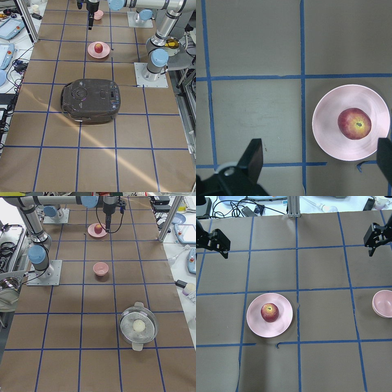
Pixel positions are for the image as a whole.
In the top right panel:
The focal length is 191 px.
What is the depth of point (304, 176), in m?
0.523
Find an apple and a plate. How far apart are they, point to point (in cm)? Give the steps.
Apple: pixel (354, 123), depth ~ 43.2 cm
Plate: pixel (326, 130), depth ~ 50.2 cm
Difference in the image plane ~ 6.2 cm
Depth difference = 50.2 - 43.2 = 7.0 cm
Straight-line distance = sqrt(difference in the image plane**2 + depth difference**2) = sqrt(6.2**2 + 7.0**2) = 9.4 cm
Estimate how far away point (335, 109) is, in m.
0.497
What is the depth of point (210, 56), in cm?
47.7
